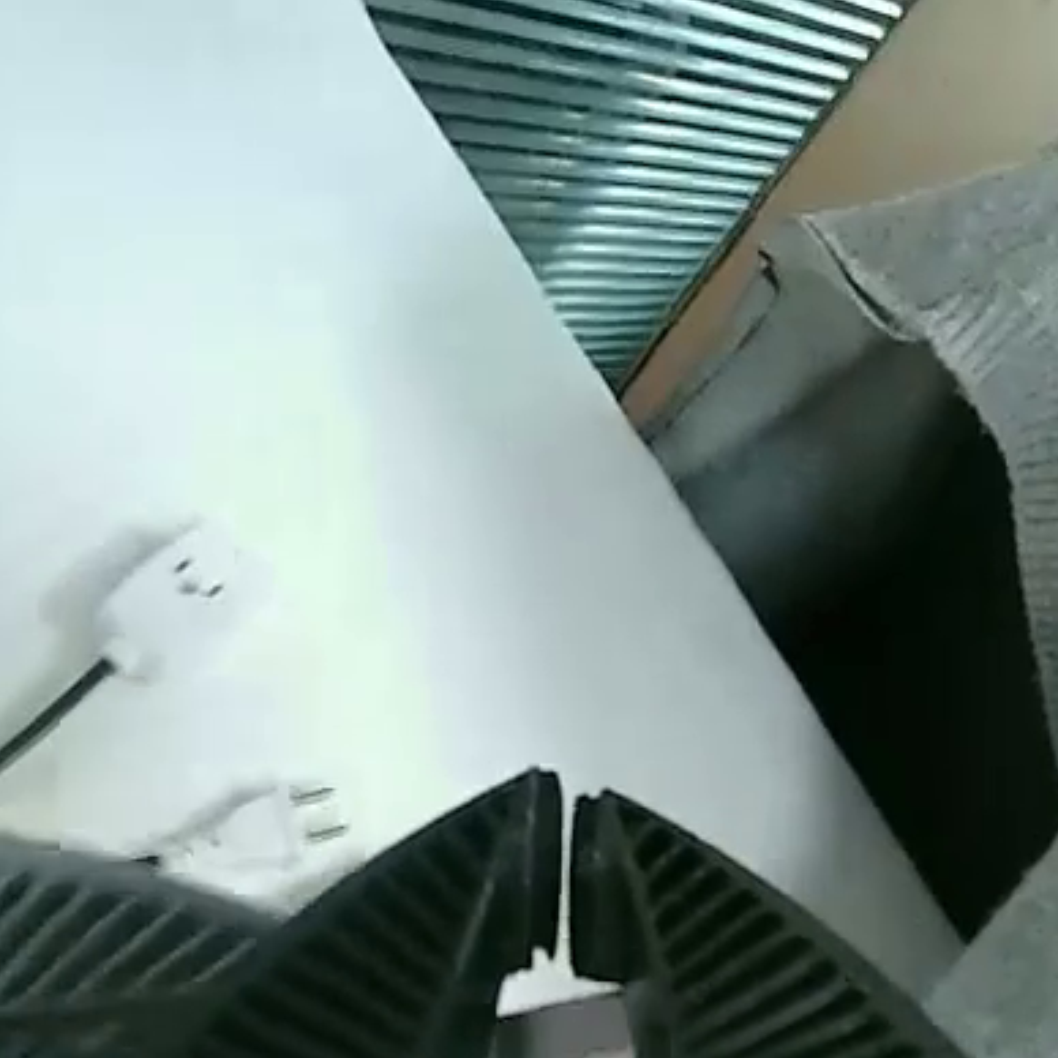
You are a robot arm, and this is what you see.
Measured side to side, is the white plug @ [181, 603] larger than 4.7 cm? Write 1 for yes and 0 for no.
0
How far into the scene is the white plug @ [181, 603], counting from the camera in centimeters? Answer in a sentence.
It's 38.6 cm away.
